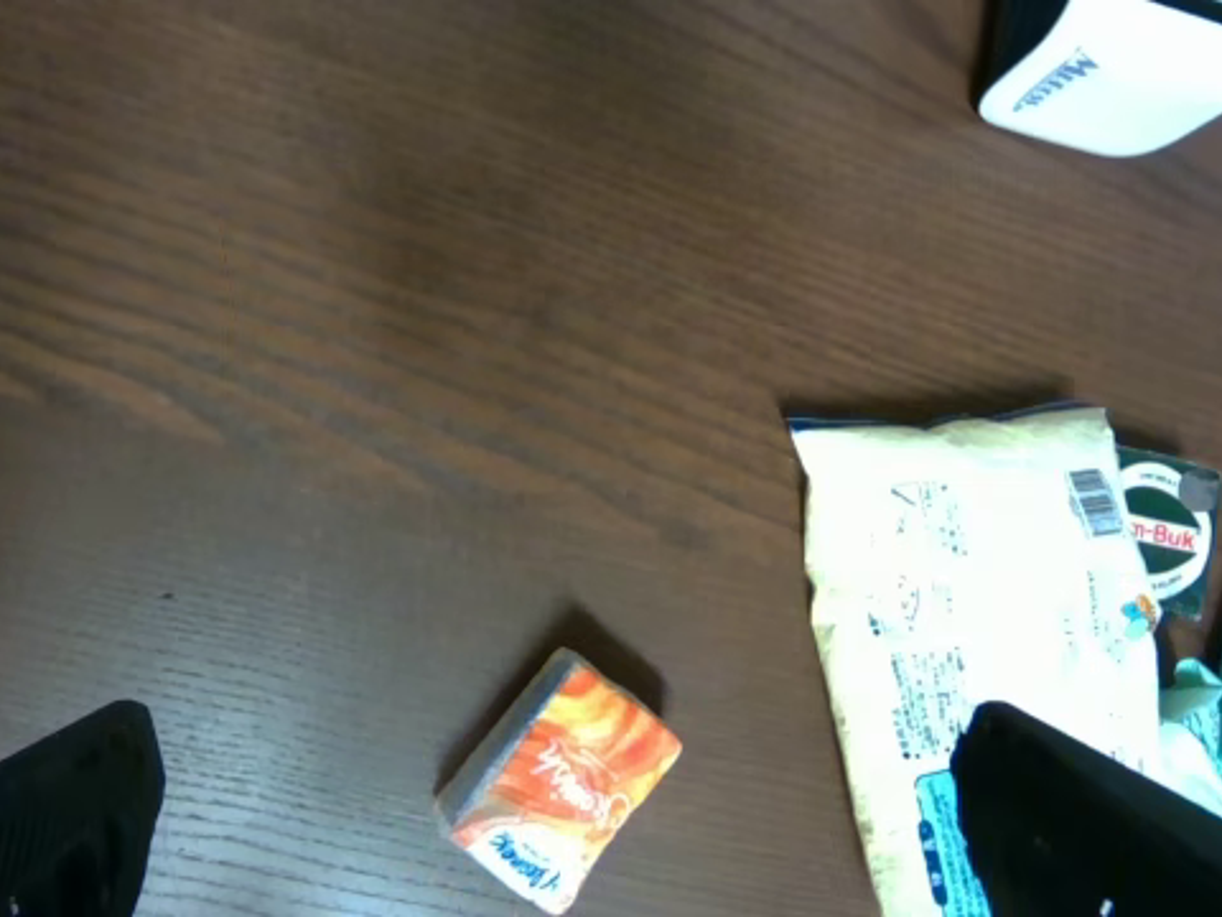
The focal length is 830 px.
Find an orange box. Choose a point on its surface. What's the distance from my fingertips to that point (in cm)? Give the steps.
Where the fingertips would meet: pixel (543, 753), depth ≈ 9.5 cm
Orange box: pixel (558, 780), depth ≈ 27.5 cm
Ahead = object depth − fingertip depth = 27.5 − 9.5 = 18.0 cm
Right of the fingertips ≈ 0.3 cm
Down from the fingertips ≈ 7.3 cm
Total distance = √(ahead² + right² + down²) = √(18.0² + 0.3² + 7.3²) = 19.4 cm
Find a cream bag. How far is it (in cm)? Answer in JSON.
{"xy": [976, 587], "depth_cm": 29.6}
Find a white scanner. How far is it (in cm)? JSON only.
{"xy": [1129, 62], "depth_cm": 29.5}
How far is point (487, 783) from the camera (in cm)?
27.4
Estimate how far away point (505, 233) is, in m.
0.303
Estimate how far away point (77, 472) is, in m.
0.275
